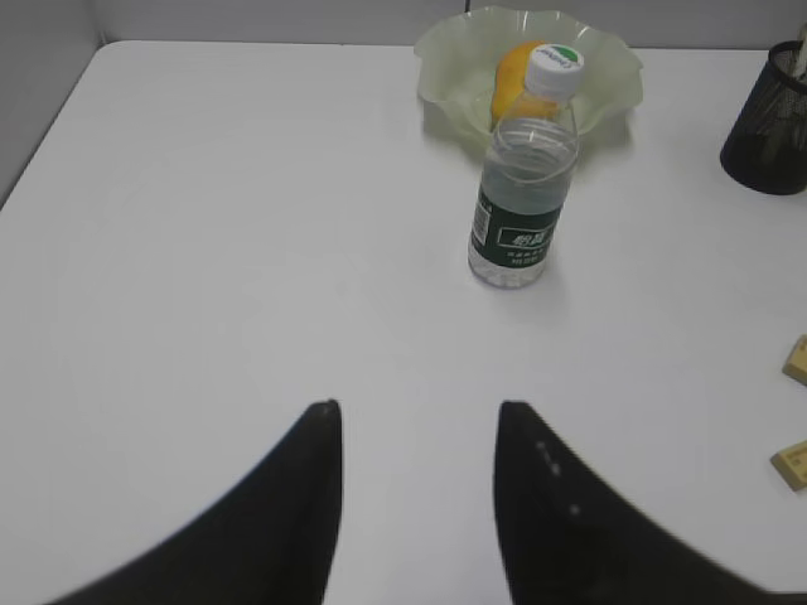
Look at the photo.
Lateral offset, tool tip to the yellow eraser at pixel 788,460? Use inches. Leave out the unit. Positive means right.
+8.6
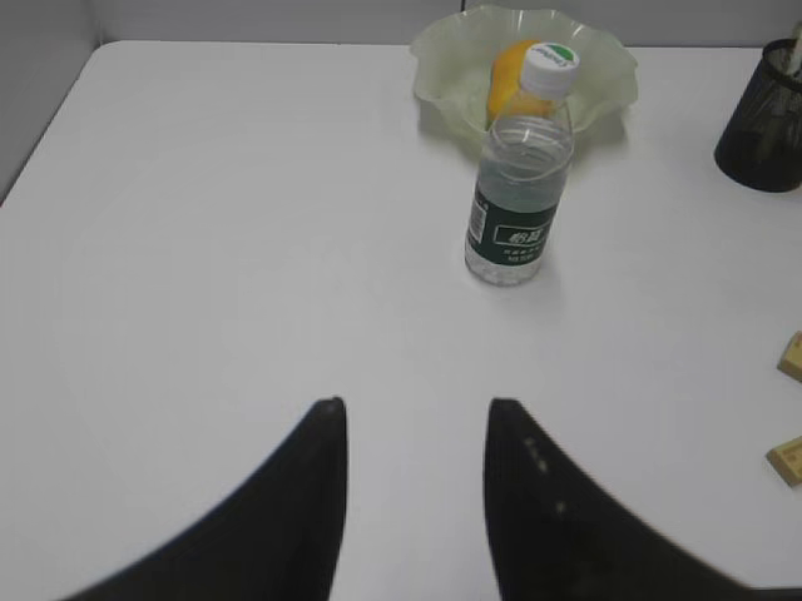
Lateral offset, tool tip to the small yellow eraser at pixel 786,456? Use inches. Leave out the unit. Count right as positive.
+8.7
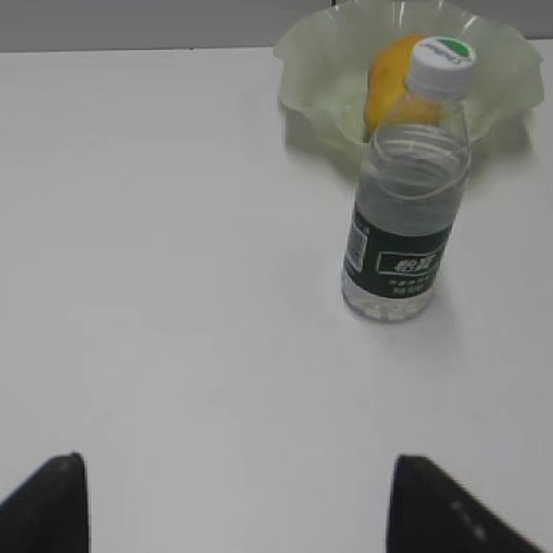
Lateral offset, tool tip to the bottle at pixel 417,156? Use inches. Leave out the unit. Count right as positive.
+3.8
